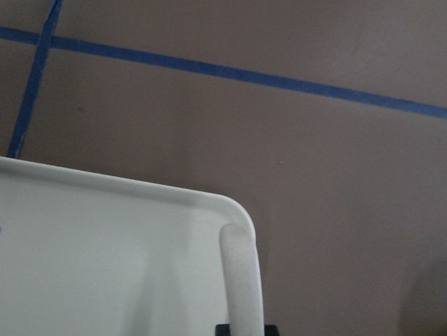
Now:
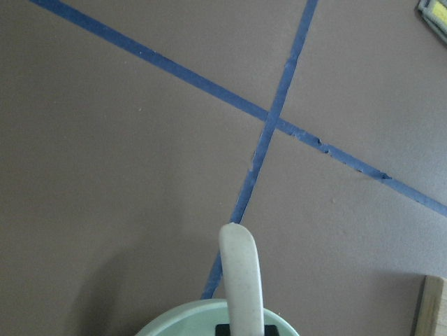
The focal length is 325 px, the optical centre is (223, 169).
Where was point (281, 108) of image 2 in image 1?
out of view
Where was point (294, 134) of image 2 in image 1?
out of view
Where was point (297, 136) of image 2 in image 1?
out of view
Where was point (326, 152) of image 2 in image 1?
out of view
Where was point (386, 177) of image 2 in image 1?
out of view
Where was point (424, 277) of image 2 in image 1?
out of view
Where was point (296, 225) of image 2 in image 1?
out of view
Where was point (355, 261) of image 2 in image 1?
out of view
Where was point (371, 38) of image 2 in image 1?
out of view
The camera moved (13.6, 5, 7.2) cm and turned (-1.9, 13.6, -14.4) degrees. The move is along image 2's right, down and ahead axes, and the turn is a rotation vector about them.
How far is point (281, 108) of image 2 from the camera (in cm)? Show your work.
Same point in image 1: out of view, so can't triangulate
Depth ≈ 27.3 cm
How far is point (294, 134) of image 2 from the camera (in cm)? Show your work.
Same point in image 1: out of view, so can't triangulate
Depth ≈ 27.6 cm
